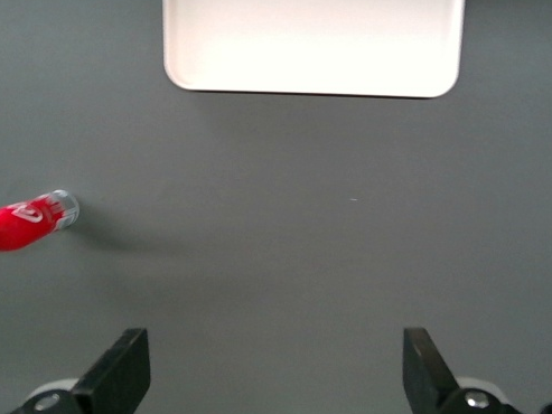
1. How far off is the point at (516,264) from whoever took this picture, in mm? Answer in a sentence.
The point at (516,264) has a depth from the camera of 597mm.
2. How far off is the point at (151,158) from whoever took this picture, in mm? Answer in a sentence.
The point at (151,158) has a depth from the camera of 596mm.
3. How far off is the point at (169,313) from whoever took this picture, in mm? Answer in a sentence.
The point at (169,313) has a depth from the camera of 640mm.
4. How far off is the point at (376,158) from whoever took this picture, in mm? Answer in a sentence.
The point at (376,158) has a depth from the camera of 578mm.
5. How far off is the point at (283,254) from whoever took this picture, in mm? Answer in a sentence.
The point at (283,254) has a depth from the camera of 612mm.
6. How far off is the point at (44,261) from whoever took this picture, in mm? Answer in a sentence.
The point at (44,261) has a depth from the camera of 635mm.
